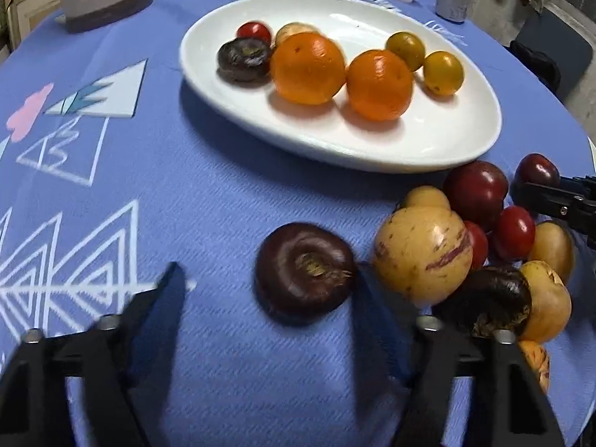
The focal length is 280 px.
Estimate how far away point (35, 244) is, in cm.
12.4
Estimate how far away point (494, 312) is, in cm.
8.2
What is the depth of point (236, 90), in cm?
18.8
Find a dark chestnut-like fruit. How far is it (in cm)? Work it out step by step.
Location: (306, 268)
Edge pixels: (257, 258), (350, 291)
Apparent span = √((350 − 257)² + (291 − 258)²) = 99 px
True span ≈ 4.0 cm
Depth = focal length × true span ÷ apparent span = 280 × 4.0 ÷ 99 = 11.3 cm
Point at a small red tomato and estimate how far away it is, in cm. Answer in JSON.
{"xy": [509, 229], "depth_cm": 11.5}
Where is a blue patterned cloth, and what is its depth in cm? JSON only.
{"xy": [62, 201], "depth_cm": 14.2}
